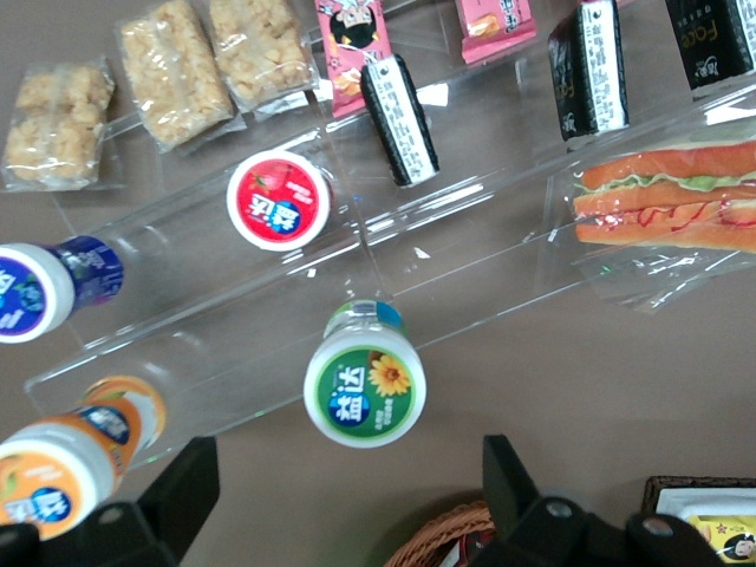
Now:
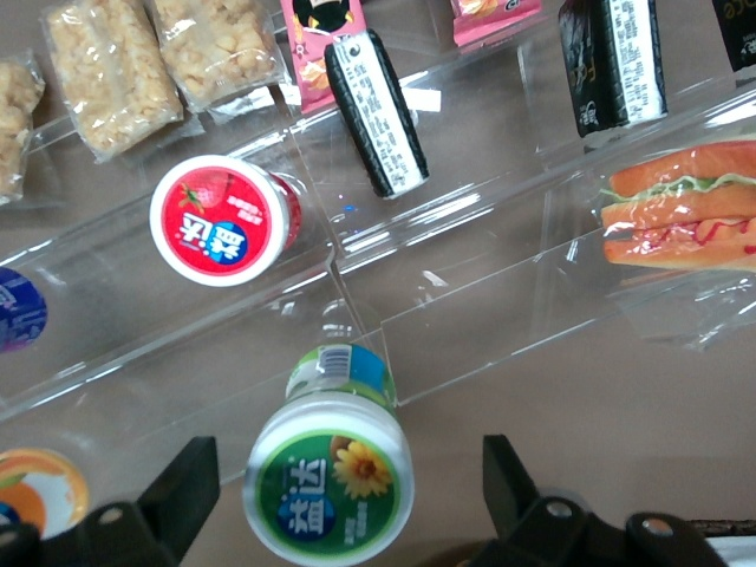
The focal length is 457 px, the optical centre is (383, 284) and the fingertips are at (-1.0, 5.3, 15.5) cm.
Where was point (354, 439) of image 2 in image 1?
[384, 353]
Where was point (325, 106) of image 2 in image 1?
[355, 111]
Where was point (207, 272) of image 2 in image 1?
[269, 239]
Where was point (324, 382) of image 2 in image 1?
[358, 321]
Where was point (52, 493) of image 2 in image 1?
[143, 407]
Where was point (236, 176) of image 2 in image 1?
[294, 167]
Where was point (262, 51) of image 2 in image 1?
[303, 63]
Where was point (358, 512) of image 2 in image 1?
[385, 406]
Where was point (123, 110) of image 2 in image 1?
[186, 109]
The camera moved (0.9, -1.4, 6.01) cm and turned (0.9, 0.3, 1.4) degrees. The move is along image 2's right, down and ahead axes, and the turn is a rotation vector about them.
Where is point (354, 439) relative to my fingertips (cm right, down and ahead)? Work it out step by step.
Same point in image 1: (384, 353)
Lens distortion: small
With the camera's turn undone = (384, 353) rotated by (-0.9, -0.3, -1.4) degrees = (383, 360)
Shift in y = 360 - 439 = -79 px
Pixels from centre = 360 - 284 = 76 px
Depth = (focal length * move down - pixels from centre * move ahead) / shift = (457 * (-1.4) - 76 * 6.01) / (-79) = (-639.8 - 456.76) / (-79) = -1096.56 / (-79) = 13.9 cm
Right of the camera = (x - centre x) * depth / focal length = (354 - 383) * 13.9 / 457 = -0.9 cm
Down from the camera = (y - centre y) * depth / focal length = (439 - 284) * 13.9 / 457 = 4.7 cm
Offset = (right, down, depth) - fingertips = (-0.9, 4.7, 13.9) - (-1.0, 5.3, 15.5) = (0.1, -0.6, -1.6) cm
Between the fingers? yes
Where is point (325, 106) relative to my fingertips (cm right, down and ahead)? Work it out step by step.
Same point in image 1: (355, 111)
Lens distortion: small
With the camera's turn undone = (355, 111) rotated by (-0.9, -0.3, -1.4) degrees = (349, 120)
Shift in x = 349 - 325 = 24 px
Pixels from centre = 349 - 383 = -34 px
Depth = (focal length * move right - pixels from centre * move ahead) / shift = (457 * 0.9 - (-34) * 6.01) / 24 = (411.3 - (-204.34)) / 24 = 615.64 / 24 = 25.7 cm
Right of the camera = (x - centre x) * depth / focal length = (325 - 383) * 25.7 / 457 = -3.3 cm
Down from the camera = (y - centre y) * depth / focal length = (106 - 284) * 25.7 / 457 = -10.0 cm
Offset = (right, down, depth) - fingertips = (-3.3, -10.0, 25.7) - (-1.0, 5.3, 15.5) = (-2.3, -15.3, 10.2) cm
Between the fingers? no
